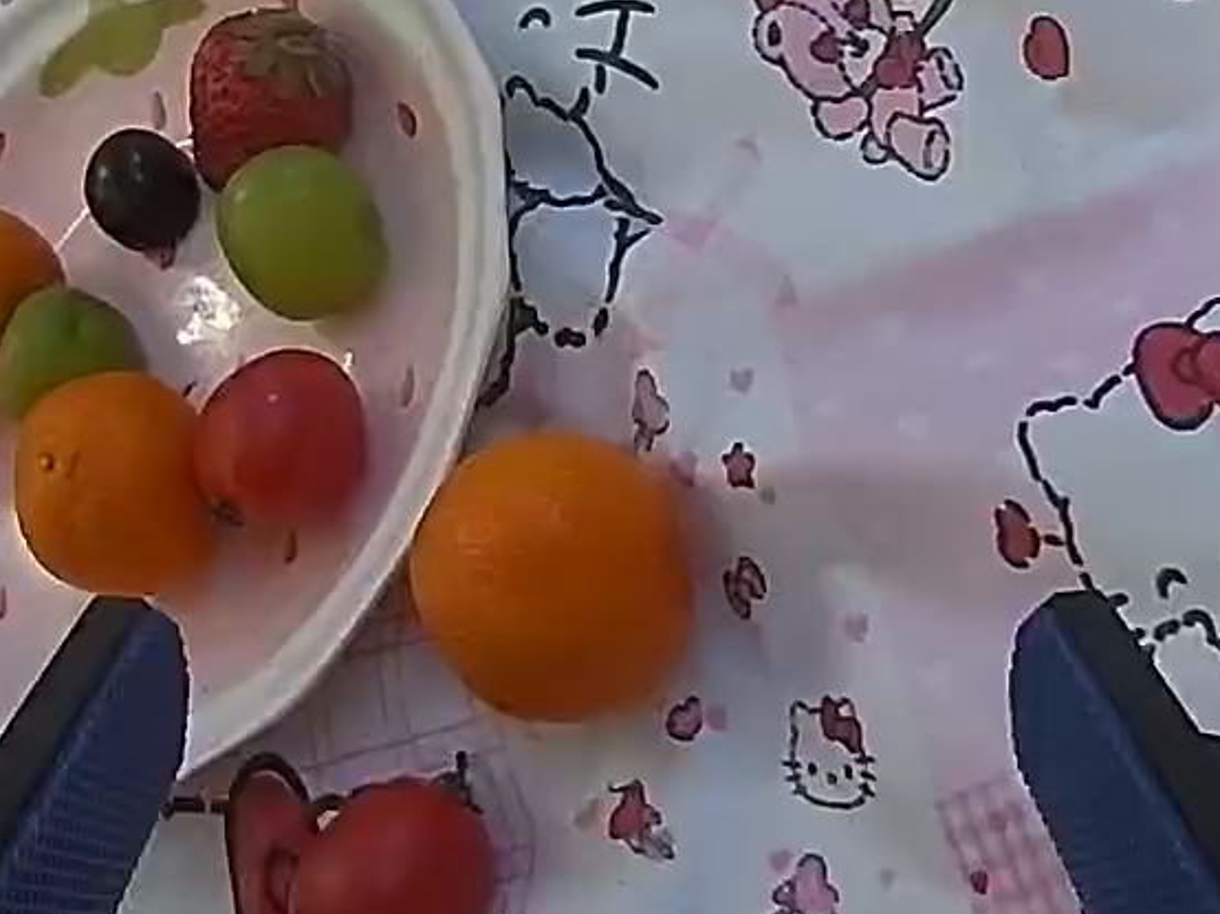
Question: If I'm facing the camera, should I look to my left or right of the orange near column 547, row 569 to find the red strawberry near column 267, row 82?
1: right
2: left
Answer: 1

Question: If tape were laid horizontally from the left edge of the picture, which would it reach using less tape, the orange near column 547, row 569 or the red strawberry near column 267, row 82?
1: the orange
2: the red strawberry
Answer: 2

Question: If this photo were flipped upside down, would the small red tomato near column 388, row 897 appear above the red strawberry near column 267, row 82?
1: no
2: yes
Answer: 2

